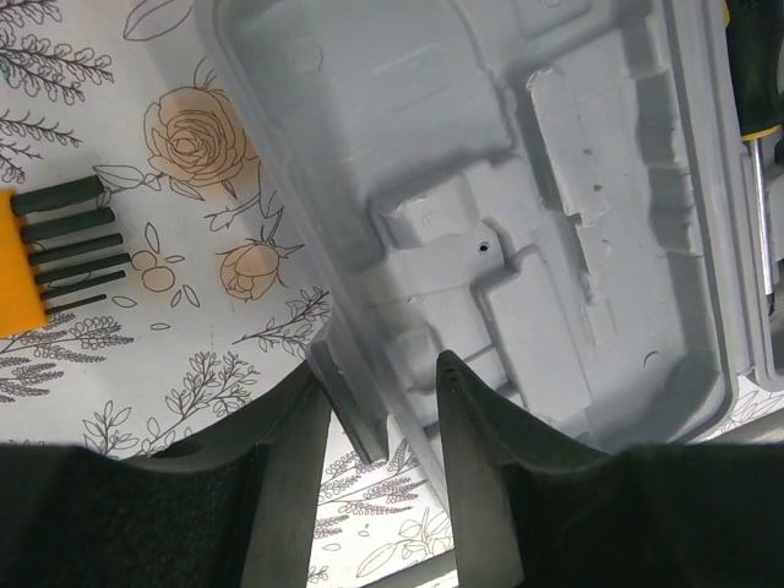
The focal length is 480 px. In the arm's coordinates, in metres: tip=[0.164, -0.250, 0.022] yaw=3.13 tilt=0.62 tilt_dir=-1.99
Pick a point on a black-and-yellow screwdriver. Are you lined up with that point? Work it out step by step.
Black-and-yellow screwdriver: at (755, 27)
Going straight down, the gripper lands at: (382, 359)
Error right in the image ≈ 0.116 m
Error up in the image ≈ 0.098 m
Image right, in the arm's axes = (cos(yaw), sin(yaw)) = (cos(3.13), sin(3.13)) = (-1.000, 0.012)
Image up, in the arm's axes = (-sin(yaw), cos(yaw)) = (-0.012, -1.000)
Move = error right × image right + error up × image up = 0.116 × (-1.000, 0.012) + 0.098 × (-0.012, -1.000) = (-0.117, -0.097) m
Goal = tip + move = (0.164, -0.250) + (-0.117, -0.097) = (0.047, -0.347) m
Distance to move = √((-0.117)² + (-0.097)²) = 0.152 m
Lined up (within 0.02 m)? 0.152 ≥ 0.02, so no
